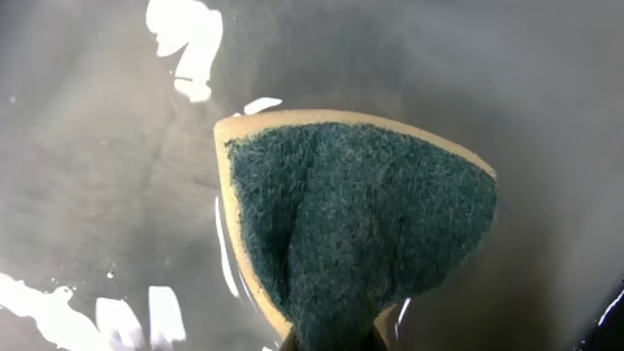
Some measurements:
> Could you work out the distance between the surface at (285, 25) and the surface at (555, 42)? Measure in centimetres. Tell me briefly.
About 6.5 centimetres, straight-line.
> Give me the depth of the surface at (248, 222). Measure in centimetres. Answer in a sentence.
It's roughly 7.9 centimetres from the lens.
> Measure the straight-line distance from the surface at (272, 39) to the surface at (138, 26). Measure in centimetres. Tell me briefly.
About 3.0 centimetres apart.
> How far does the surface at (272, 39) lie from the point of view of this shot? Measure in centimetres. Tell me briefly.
Roughly 10.0 centimetres from the viewpoint.
